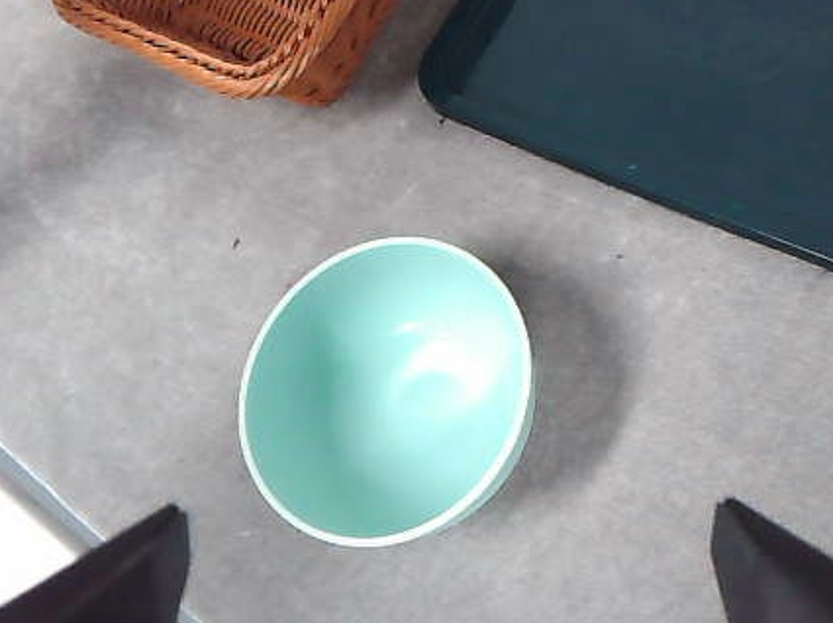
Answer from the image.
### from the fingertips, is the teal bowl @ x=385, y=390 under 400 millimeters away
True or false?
True

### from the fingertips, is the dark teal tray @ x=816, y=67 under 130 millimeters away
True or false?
False

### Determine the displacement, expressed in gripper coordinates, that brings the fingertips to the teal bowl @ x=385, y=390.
29 millimeters left, then 98 millimeters down, then 246 millimeters forward

